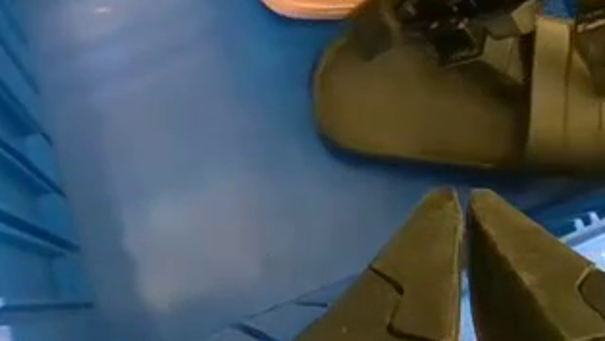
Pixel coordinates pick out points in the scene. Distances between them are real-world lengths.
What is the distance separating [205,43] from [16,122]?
143mm

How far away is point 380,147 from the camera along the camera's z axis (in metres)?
0.395

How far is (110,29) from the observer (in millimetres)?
416

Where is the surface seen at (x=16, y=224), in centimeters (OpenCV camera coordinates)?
(-10.2, 1.9, 25.4)

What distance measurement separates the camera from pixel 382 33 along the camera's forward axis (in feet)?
1.106

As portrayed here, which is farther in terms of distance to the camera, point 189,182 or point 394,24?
point 189,182

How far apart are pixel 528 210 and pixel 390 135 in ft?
0.363

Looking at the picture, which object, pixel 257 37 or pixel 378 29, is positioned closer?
pixel 378 29

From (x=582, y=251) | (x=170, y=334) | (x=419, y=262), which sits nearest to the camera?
(x=419, y=262)

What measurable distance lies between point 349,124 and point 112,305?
16.9 cm

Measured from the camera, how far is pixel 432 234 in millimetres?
85

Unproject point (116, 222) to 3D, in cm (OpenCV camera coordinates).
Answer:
(-10.5, 2.9, 39.4)

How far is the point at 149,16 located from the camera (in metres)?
0.421

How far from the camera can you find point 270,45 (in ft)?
1.412

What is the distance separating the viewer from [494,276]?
3.21 inches

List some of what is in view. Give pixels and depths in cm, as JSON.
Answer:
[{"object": "black slide", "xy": [517, 103], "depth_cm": 35.2}]

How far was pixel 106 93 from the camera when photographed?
0.408 meters

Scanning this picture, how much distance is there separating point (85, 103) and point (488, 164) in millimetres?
248
